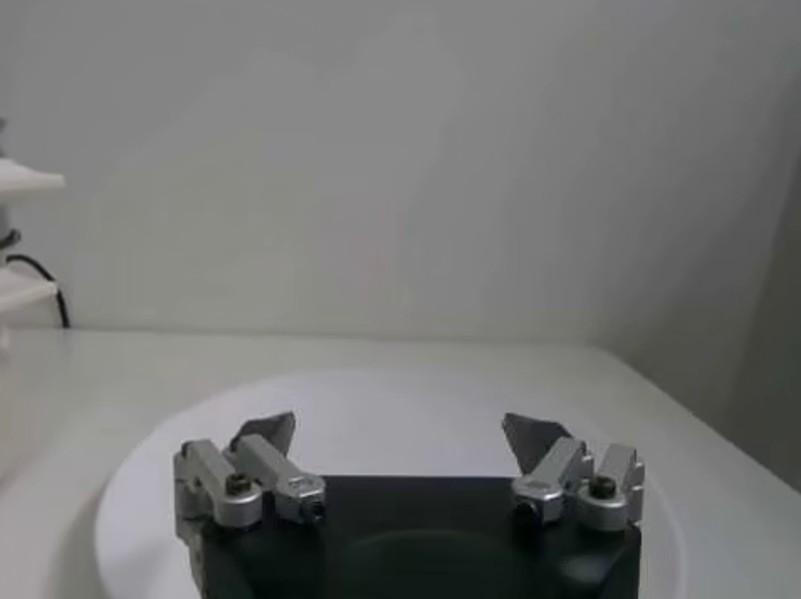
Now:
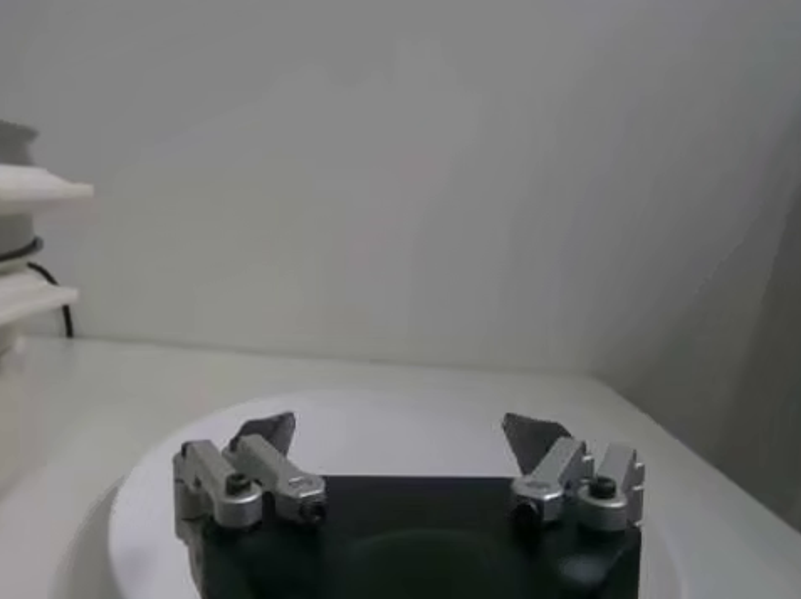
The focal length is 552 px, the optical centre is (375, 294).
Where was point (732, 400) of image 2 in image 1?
[739, 363]
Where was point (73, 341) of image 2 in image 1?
[65, 331]
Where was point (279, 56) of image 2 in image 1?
[260, 29]
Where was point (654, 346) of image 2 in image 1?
[657, 312]
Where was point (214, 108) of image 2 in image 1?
[196, 87]
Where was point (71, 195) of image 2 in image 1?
[39, 186]
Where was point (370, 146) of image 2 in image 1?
[358, 120]
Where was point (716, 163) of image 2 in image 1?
[718, 121]
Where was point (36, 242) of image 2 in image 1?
[12, 235]
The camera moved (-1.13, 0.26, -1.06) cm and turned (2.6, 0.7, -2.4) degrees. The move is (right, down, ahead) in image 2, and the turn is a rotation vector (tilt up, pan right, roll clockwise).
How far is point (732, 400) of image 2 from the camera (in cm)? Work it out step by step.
Same point in image 1: (739, 363)
Lens distortion: small
Without the rotation = (739, 363) rotated by (-2.6, -0.7, 2.4) degrees = (728, 403)
Disparity in x = 728 − 732 = -4 px, too small to triangulate
Estimated depth ≈ 69.8 cm
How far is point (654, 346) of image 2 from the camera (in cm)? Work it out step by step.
Same point in image 1: (657, 312)
Lens distortion: small
Without the rotation = (657, 312) rotated by (-2.6, -0.7, 2.4) degrees = (648, 349)
Disparity in x = 648 − 654 = -6 px, too small to triangulate
Estimated depth ≈ 67.7 cm
